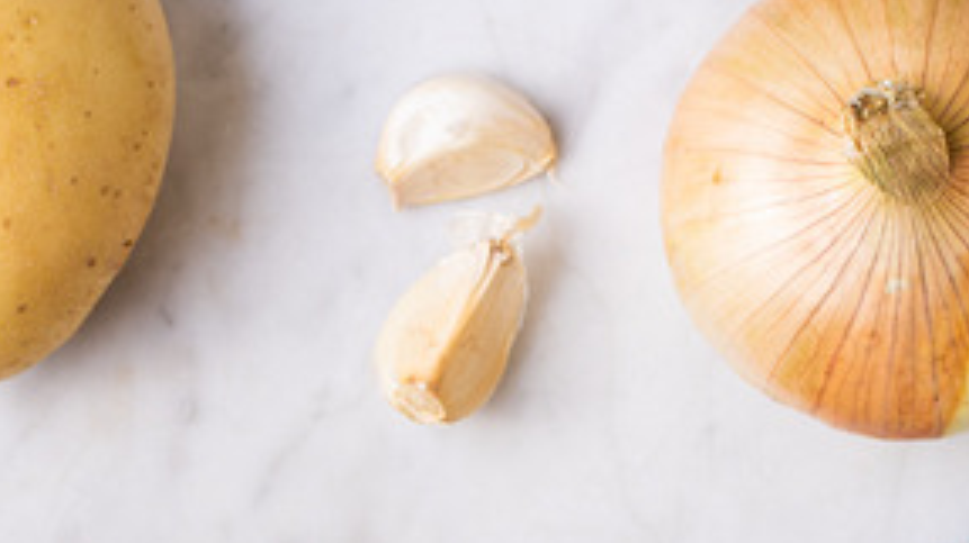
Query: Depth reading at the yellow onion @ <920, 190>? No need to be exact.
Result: 41 cm
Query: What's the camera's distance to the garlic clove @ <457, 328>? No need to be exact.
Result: 45 cm
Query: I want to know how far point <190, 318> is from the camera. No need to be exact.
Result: 47 cm
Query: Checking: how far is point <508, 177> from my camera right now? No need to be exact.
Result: 46 cm
